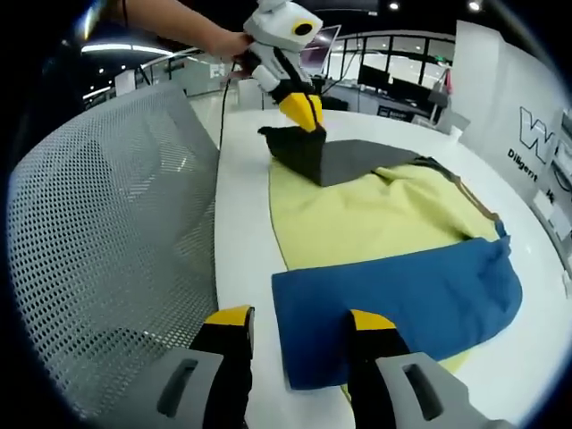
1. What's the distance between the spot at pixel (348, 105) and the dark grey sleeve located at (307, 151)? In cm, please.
252.1 centimeters
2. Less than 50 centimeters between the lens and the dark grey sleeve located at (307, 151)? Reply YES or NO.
YES
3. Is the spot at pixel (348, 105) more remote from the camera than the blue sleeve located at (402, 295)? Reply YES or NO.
YES
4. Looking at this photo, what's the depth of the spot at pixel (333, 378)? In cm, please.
8.7 centimeters
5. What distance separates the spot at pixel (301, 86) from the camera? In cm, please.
18.3 centimeters
